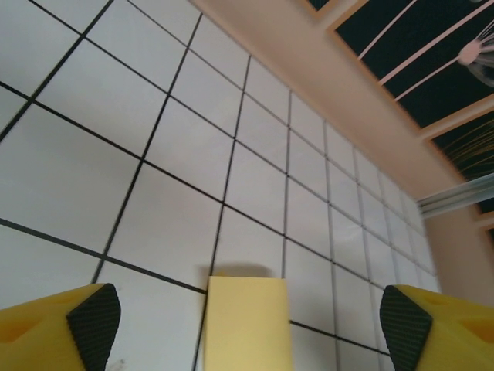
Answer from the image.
- If I want the fingers aimed exactly at the paper at (247,325), how do I shift them without going forward, in metres? Reply in plain English.
- The offset is 0.001 meters to the left and 0.167 meters down.
- depth from camera for the paper at (247,325)
[metres] Reply in plain English.
- 0.282 meters.
